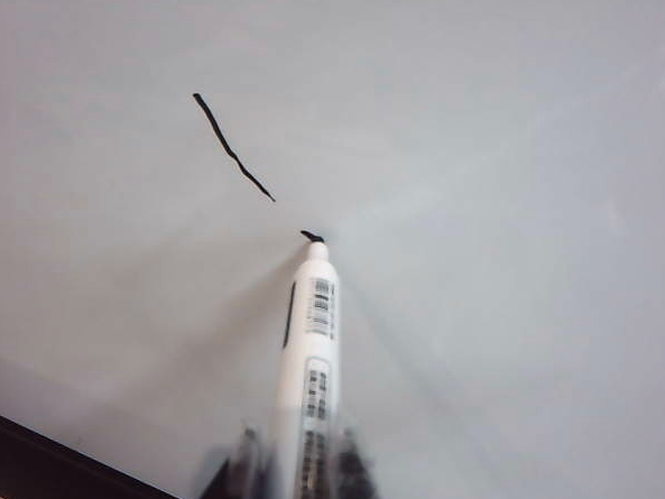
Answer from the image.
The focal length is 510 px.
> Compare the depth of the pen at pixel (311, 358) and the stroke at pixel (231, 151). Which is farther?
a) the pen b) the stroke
b
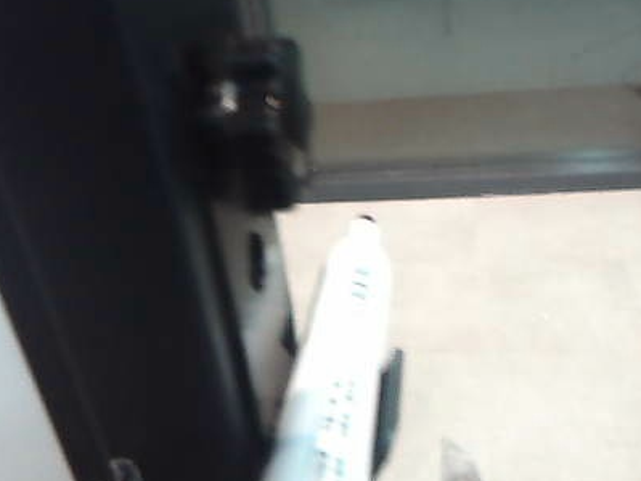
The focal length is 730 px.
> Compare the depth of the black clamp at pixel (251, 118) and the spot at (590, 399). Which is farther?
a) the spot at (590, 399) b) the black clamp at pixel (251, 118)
a
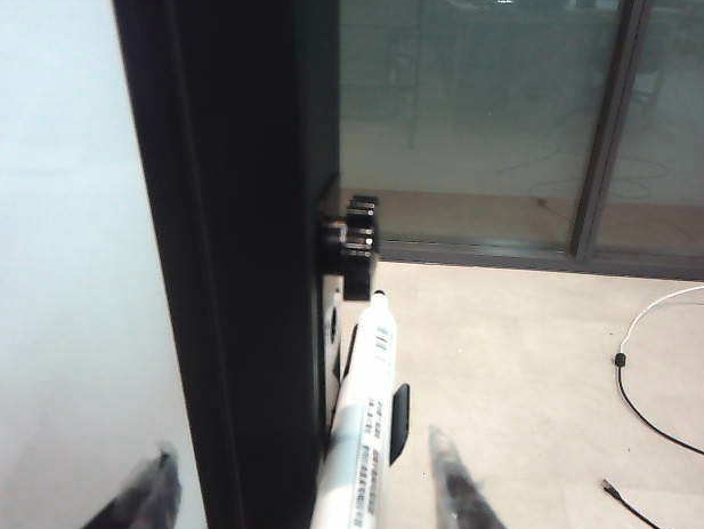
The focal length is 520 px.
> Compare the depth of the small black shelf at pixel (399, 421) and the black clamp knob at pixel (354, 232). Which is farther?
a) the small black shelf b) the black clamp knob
a
